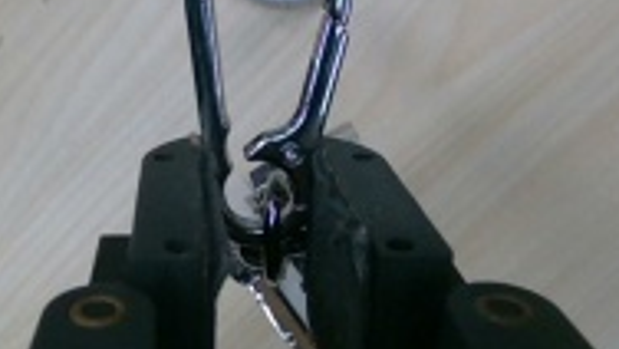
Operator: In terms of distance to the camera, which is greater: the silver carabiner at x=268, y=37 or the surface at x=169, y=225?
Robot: the silver carabiner at x=268, y=37
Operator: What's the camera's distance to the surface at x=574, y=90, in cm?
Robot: 31.2 centimetres
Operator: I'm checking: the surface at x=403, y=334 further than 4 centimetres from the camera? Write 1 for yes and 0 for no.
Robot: 1
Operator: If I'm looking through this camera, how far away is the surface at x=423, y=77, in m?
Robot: 0.314 metres
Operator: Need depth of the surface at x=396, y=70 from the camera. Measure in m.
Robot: 0.314 metres
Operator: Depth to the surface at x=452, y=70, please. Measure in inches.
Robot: 12.3 inches
